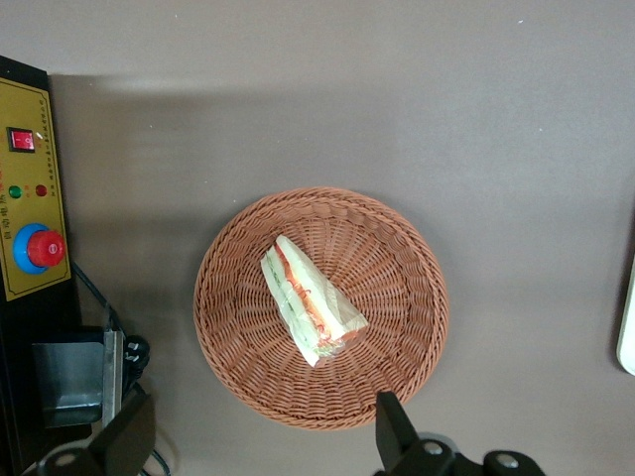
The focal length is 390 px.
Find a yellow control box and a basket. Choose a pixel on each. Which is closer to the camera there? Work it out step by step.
Yellow control box: pixel (31, 218), depth ≈ 42.6 cm
Basket: pixel (228, 337), depth ≈ 47.8 cm
Comparison: 42.6 < 47.8
Closer to the camera: yellow control box
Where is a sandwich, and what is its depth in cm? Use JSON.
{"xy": [313, 303], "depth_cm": 38.5}
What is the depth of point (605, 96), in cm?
42.8
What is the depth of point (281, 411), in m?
0.47
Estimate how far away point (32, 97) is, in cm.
43.0
